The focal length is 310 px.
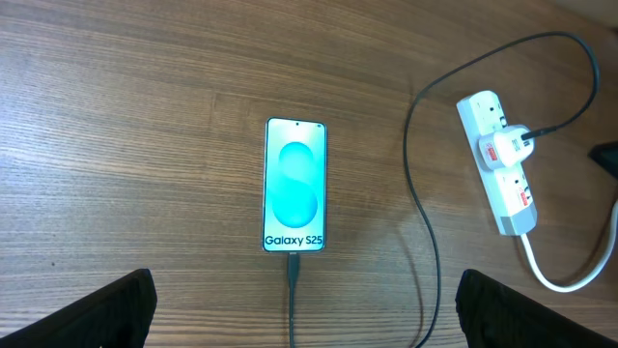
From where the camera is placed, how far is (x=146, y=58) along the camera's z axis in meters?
0.317

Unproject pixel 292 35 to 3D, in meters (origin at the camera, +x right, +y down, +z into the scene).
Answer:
(-0.021, -0.168, 0.375)

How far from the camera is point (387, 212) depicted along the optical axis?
1.279 feet

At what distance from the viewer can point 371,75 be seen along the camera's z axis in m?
0.405

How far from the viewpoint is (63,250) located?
0.275 metres

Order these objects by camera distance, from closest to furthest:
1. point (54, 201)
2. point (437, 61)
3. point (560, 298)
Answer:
point (54, 201), point (437, 61), point (560, 298)

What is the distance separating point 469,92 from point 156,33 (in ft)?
1.378

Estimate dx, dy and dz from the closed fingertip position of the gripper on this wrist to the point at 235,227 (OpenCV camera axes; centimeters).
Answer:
(-7.7, 2.1, 23.2)

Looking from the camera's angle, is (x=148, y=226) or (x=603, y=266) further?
(x=603, y=266)

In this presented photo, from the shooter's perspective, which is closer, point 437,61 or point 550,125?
point 437,61

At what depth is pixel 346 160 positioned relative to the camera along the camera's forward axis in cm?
37.9

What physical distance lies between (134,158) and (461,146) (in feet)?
1.347

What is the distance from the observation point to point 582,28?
22.63 inches

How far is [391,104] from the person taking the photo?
1.347 ft

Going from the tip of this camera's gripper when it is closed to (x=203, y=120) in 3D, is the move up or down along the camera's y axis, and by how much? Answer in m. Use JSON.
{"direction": "up", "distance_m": 0.091}

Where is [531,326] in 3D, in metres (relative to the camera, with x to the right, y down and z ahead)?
(0.046, 0.032, 0.065)

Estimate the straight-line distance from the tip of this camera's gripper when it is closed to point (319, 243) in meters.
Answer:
0.256

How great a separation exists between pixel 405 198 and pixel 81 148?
14.06 inches

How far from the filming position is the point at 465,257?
1.388 feet

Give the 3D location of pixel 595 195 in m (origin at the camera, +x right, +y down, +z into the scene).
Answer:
(0.491, 0.036, 0.532)

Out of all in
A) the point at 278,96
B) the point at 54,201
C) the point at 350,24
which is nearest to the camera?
the point at 54,201

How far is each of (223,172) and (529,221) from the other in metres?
0.421

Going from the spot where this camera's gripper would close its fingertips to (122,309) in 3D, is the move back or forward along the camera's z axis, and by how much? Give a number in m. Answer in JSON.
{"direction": "back", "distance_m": 0.017}

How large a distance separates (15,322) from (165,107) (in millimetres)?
223

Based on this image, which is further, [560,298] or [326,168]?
[560,298]

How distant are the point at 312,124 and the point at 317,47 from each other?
0.101 meters

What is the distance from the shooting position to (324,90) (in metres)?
0.380
